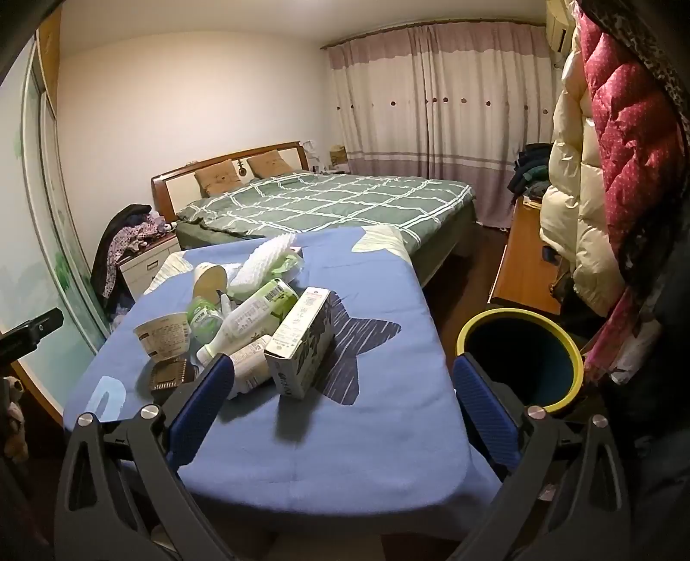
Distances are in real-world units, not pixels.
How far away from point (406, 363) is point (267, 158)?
2.905 meters

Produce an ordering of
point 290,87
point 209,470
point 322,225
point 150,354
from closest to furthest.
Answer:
point 209,470 → point 150,354 → point 322,225 → point 290,87

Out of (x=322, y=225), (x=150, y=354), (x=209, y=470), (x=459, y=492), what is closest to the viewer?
(x=459, y=492)

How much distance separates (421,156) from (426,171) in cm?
19.3

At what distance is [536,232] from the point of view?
1054 mm

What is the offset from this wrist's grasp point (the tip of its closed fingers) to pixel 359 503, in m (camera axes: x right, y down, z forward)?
(0.012, 0.148, 0.035)

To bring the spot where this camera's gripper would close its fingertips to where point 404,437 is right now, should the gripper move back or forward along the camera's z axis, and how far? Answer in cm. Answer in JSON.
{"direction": "forward", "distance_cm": 8.8}

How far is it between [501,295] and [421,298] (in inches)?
16.34

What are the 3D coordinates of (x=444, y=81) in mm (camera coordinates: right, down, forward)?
(1141, -2241, 2168)

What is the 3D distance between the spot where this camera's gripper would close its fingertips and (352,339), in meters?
0.217

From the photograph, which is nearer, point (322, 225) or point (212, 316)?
point (212, 316)

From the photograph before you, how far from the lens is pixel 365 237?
599 millimetres

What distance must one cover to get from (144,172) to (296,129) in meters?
1.942

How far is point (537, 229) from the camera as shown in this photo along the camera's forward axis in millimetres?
1081

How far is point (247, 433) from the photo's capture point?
9.05 inches

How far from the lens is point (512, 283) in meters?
0.712

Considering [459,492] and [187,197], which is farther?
[187,197]

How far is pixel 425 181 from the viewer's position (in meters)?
2.117

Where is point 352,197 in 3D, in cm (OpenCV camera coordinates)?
(6.8, -61.4, 184.9)

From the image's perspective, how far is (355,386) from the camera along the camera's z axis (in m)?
0.278

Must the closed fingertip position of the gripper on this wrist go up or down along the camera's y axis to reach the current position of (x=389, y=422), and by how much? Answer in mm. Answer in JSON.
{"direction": "down", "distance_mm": 102}

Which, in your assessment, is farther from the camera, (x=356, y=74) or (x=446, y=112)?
(x=356, y=74)

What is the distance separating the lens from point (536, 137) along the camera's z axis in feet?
6.415

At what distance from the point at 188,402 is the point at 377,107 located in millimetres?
3591

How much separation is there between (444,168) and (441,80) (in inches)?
42.71

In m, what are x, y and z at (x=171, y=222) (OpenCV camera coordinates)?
(-1.568, -0.551, 2.024)

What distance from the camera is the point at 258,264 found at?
1.397 ft
